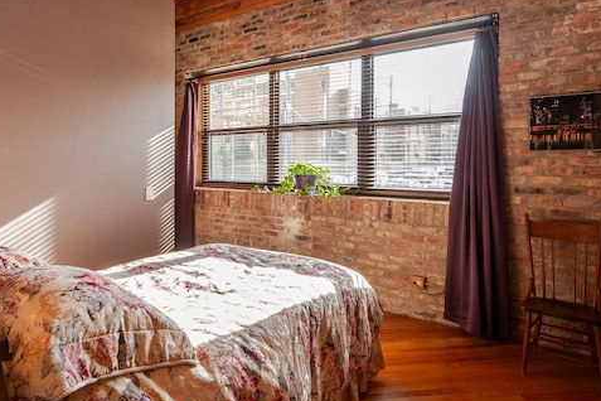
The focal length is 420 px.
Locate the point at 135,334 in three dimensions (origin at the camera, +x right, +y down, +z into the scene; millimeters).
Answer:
(-475, 383, 1179)

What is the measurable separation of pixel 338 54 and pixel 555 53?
5.99 feet

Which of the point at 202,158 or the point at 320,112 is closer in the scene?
the point at 320,112

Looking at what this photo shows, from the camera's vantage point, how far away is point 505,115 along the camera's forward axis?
3.27 metres

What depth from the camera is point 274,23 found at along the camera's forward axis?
4.46m

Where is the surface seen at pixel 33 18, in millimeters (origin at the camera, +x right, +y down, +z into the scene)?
(-1733, -1181, 2530)

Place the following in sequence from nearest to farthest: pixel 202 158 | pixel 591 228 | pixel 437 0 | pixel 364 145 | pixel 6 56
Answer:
pixel 6 56, pixel 591 228, pixel 437 0, pixel 364 145, pixel 202 158

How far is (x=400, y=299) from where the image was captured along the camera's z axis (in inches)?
150

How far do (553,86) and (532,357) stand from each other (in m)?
1.92

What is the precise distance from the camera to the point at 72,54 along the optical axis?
2757mm

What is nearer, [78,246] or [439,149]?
[78,246]

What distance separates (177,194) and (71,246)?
2491 millimetres

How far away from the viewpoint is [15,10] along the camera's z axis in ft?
8.02

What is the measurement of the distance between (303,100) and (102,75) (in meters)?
2.15

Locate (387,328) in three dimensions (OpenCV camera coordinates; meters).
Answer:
(0.70, 1.04, 3.53)

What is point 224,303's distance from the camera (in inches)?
75.1

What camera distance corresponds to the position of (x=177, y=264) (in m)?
2.49

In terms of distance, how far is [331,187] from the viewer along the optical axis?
13.9ft

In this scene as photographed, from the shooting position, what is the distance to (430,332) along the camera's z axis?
3461mm

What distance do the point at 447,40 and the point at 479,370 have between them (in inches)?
100

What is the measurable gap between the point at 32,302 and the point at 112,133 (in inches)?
88.6

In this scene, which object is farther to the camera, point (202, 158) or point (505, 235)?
point (202, 158)

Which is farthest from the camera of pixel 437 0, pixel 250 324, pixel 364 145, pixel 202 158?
pixel 202 158
